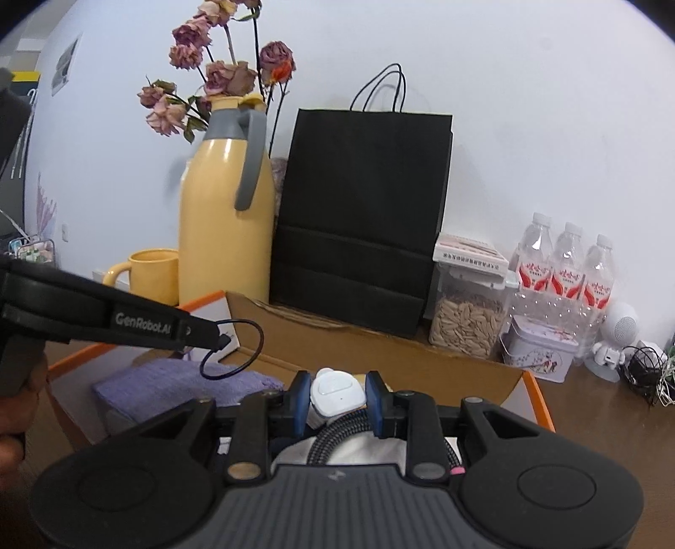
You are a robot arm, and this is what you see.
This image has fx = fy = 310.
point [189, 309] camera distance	28.8 centimetres
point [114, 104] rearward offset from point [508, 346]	33.2 centimetres
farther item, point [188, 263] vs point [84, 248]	point [84, 248]
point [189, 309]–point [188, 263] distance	14.0 centimetres
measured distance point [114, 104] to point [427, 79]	107.1 centimetres
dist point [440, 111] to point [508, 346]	40.8 centimetres
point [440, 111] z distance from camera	45.3 centimetres
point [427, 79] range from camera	43.9 centimetres
